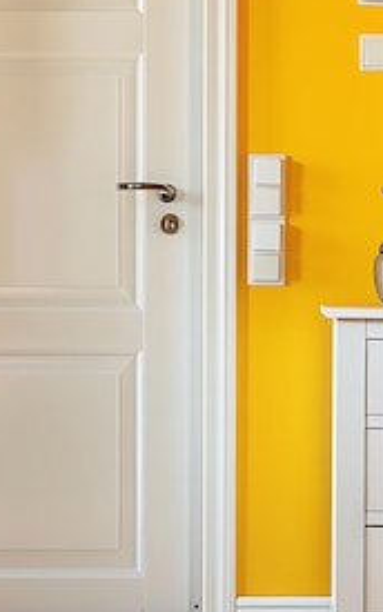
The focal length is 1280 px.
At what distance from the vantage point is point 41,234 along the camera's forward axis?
2.98m

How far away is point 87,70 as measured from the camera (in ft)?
9.73

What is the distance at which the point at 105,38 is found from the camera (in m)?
2.96

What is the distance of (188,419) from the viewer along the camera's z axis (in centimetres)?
299

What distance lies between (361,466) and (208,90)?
37.0 inches

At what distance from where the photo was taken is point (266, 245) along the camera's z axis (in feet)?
9.22

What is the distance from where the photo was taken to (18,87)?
298cm

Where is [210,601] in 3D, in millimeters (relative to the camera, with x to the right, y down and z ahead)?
(43, 661, 2876)

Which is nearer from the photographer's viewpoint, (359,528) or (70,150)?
(359,528)

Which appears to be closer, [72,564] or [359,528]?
[359,528]

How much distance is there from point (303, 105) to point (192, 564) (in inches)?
42.8

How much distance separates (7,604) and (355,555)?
97 cm

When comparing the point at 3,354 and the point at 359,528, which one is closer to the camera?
the point at 359,528

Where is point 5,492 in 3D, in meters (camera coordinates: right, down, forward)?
(-0.43, 0.43, 3.00)

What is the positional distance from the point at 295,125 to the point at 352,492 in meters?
0.87

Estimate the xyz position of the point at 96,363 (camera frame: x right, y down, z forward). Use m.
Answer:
(-0.22, 0.13, 2.99)

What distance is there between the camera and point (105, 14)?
9.70ft

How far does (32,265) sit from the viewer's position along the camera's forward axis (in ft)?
9.80

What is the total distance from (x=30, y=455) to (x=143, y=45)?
983mm

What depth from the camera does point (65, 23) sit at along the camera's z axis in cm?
296

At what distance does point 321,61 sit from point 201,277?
56cm
